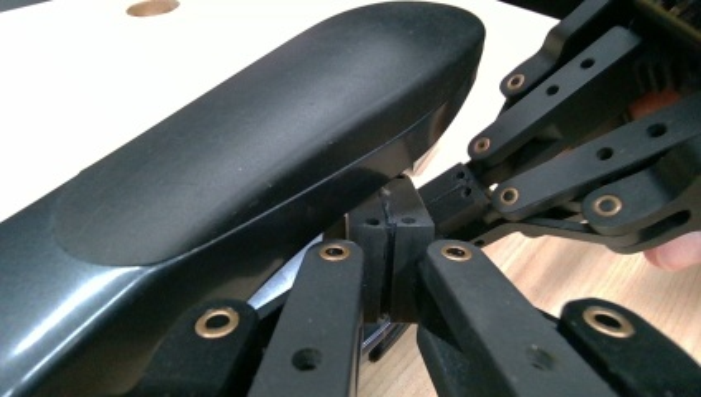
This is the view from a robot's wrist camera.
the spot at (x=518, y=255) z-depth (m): 0.16
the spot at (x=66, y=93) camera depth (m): 0.25
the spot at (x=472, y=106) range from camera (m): 0.23
